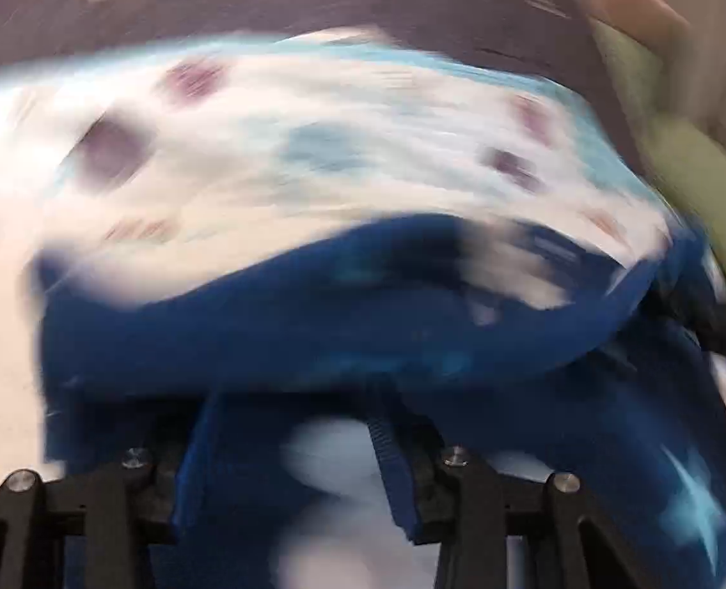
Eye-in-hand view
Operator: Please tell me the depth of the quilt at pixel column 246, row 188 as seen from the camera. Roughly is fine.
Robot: 38 centimeters
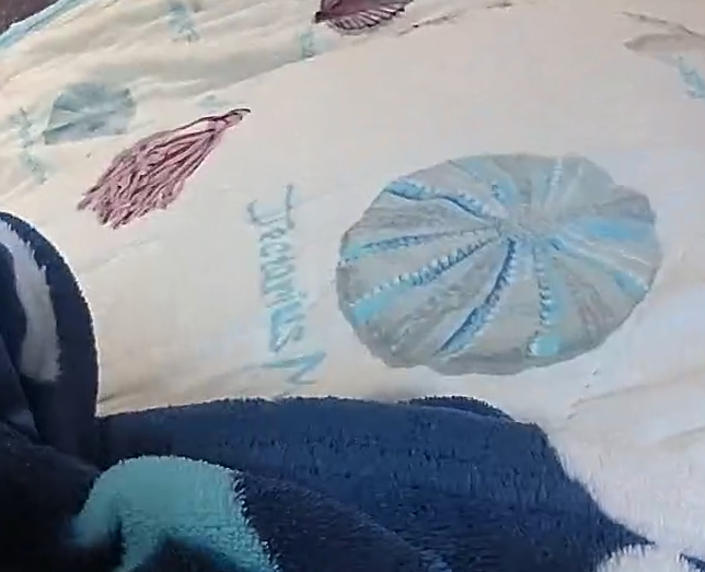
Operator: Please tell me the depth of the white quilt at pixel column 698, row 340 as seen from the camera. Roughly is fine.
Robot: 17 centimeters
